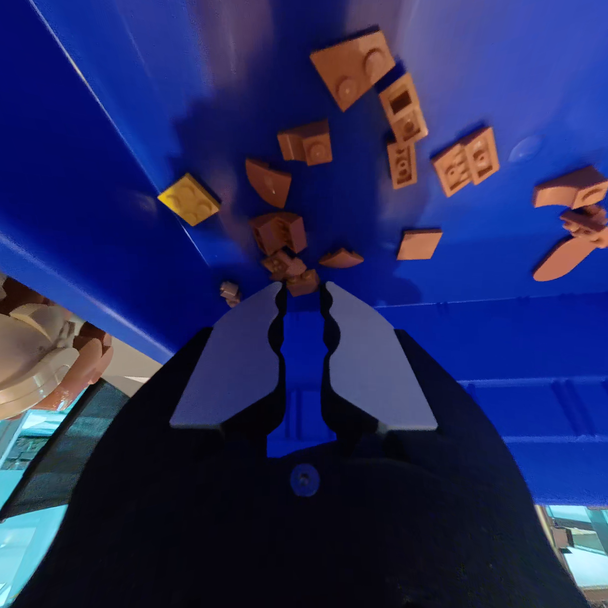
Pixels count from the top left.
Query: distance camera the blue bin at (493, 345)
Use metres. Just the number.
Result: 0.144
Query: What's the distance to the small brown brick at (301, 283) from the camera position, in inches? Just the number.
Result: 5.1
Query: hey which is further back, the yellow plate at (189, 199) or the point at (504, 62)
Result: yellow plate at (189, 199)
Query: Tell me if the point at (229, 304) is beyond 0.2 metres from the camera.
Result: no
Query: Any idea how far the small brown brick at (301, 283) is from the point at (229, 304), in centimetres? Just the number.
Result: 4.9
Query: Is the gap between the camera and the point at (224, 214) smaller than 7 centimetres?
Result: no
